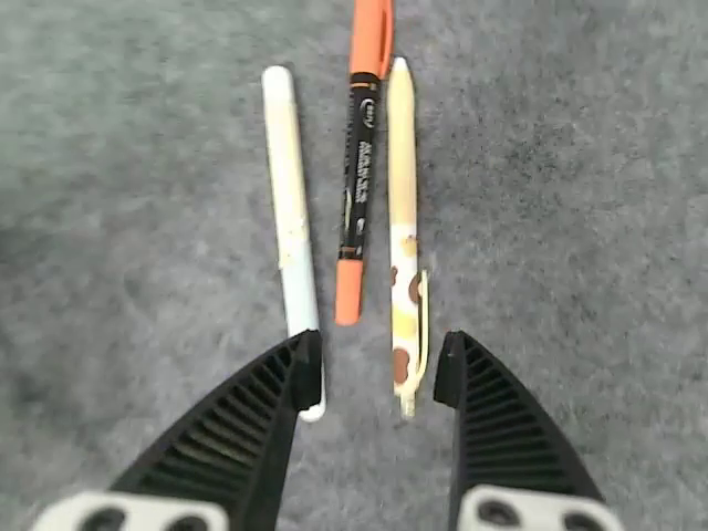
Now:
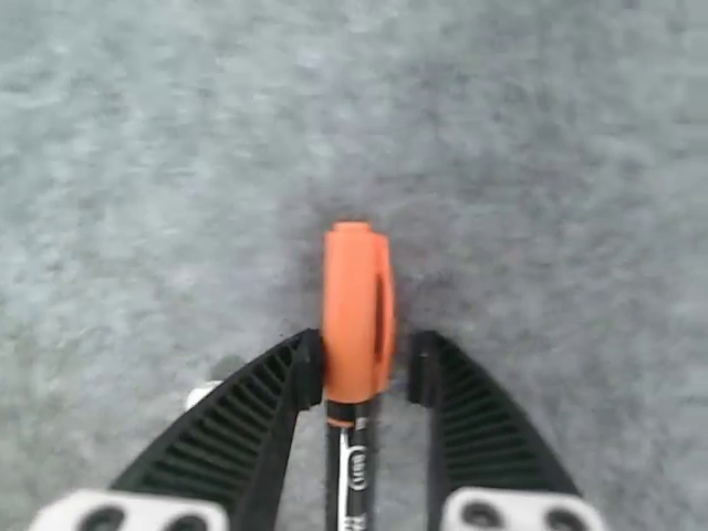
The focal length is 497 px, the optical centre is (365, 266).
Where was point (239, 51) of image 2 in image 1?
out of view
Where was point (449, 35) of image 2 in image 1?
out of view
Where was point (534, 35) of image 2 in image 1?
out of view
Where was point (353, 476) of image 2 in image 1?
[348, 145]
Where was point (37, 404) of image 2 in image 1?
[165, 112]
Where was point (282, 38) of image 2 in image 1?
out of view
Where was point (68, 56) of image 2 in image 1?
out of view
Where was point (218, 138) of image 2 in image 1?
out of view
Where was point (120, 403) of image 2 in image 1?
[215, 114]
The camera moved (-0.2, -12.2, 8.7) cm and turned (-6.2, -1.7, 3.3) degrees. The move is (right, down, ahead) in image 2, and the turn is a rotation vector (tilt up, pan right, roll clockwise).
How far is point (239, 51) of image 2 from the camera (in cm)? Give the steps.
Same point in image 1: out of view, so can't triangulate
Depth by eye ~ 12.1 cm
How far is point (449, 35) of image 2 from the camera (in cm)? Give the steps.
Same point in image 1: out of view, so can't triangulate
Depth by eye ~ 11.9 cm
